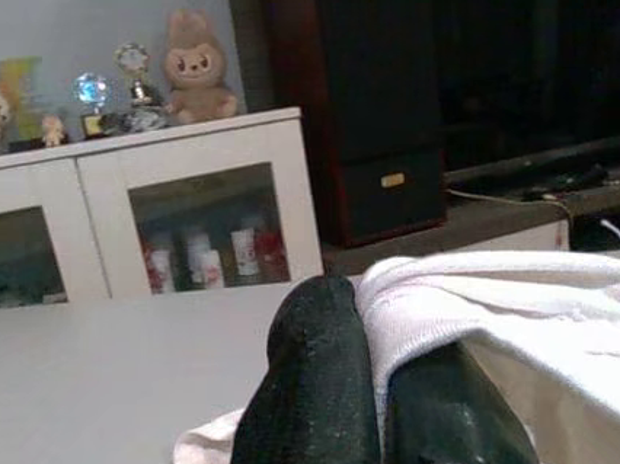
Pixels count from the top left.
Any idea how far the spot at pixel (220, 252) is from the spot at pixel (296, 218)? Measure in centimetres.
~15.6 cm.
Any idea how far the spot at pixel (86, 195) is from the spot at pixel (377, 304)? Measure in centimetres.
~89.2 cm.
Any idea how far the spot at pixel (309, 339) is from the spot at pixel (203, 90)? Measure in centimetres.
~116.6 cm.
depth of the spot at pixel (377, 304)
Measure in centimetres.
~8.0 cm.
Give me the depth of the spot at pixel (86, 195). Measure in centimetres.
~89.9 cm.
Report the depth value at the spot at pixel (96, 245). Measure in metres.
~0.911 m.
